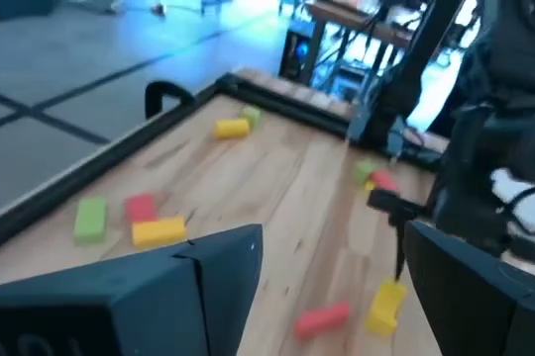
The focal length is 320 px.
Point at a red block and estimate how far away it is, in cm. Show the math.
Location: (319, 320)
Endpoints: (294, 329), (349, 309)
Apparent size = √((349 - 294)² + (329 - 309)²) = 59 px
Actual size ≈ 6.5 cm
Distance from the camera = focal length × actual size / apparent size = 320 × 6.5 / 59 = 35.3 cm
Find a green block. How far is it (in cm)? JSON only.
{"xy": [90, 212], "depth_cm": 39.2}
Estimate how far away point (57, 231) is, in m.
0.376
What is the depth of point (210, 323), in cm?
6.4
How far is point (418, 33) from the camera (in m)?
0.545
